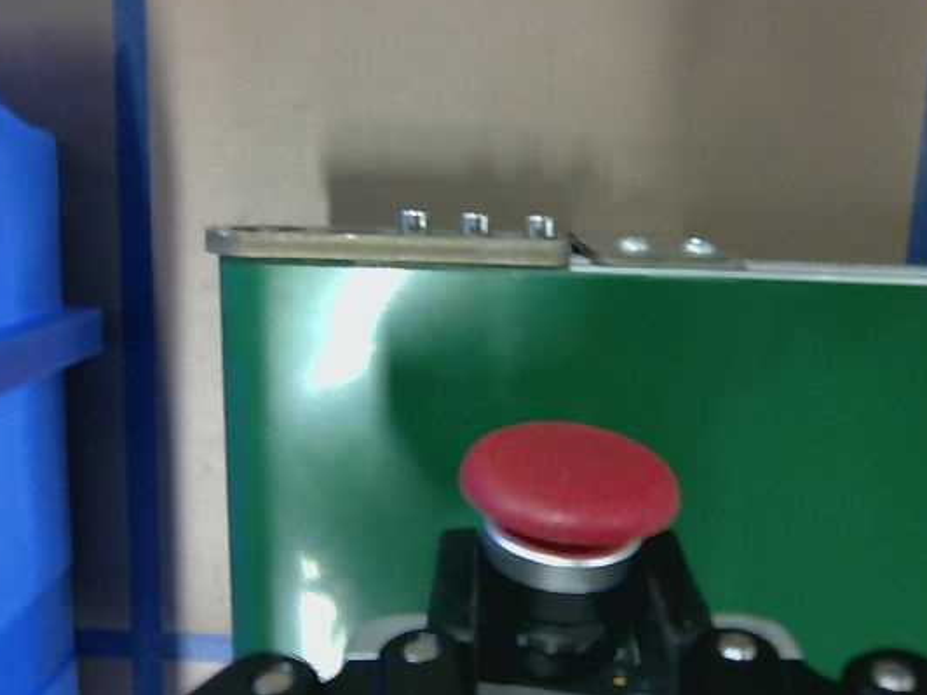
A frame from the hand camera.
The estimated width of the red button near (568,486) is 39 mm.
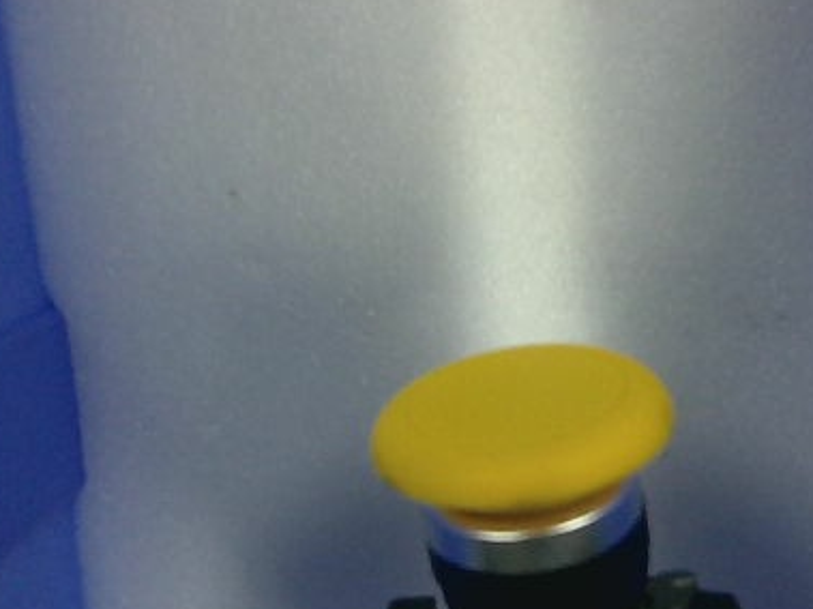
The estimated width of the yellow button near (533,427) is 42 mm.
